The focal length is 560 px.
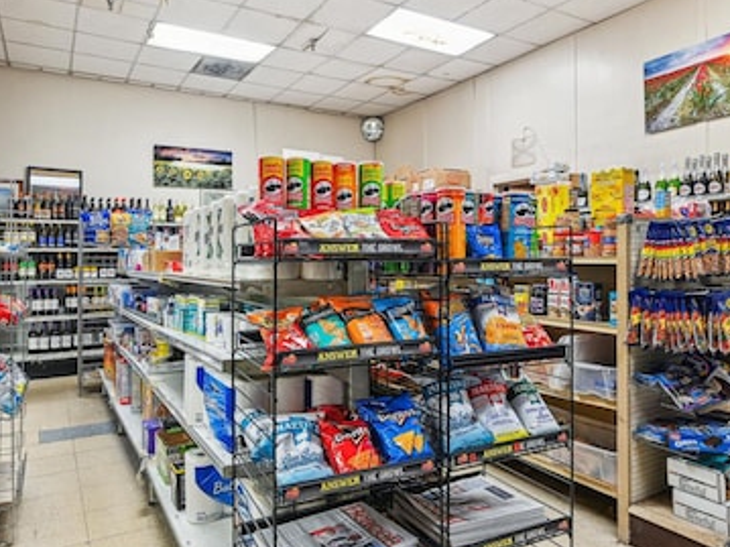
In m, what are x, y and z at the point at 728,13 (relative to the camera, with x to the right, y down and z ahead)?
(3.02, -2.17, 4.89)

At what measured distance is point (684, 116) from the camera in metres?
5.20

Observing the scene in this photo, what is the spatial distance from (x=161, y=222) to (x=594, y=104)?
516 cm

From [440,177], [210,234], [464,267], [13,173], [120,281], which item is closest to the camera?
[464,267]

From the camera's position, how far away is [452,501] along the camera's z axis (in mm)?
2002

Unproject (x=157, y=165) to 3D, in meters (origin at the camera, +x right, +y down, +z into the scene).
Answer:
(-2.93, -1.50, 7.70)

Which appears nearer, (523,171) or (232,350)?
(232,350)

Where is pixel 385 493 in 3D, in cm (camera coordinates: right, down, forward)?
(7, 86, 214)

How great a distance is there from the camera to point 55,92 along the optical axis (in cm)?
704

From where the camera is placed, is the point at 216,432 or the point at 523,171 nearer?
the point at 216,432

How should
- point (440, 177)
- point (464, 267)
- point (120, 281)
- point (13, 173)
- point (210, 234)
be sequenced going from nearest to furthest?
point (464, 267) → point (210, 234) → point (440, 177) → point (120, 281) → point (13, 173)

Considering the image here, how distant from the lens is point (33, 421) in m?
4.76

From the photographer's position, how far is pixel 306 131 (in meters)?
8.88

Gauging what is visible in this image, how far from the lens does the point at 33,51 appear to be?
6317 millimetres

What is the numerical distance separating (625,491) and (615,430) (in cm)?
43

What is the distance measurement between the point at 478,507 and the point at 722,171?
4.00 meters

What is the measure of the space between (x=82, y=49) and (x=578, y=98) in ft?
18.3

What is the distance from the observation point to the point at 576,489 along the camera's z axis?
132 inches

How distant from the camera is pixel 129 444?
13.7 ft

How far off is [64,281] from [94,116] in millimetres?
2427

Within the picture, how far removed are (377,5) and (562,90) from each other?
2.31 meters

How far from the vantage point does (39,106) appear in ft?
22.8
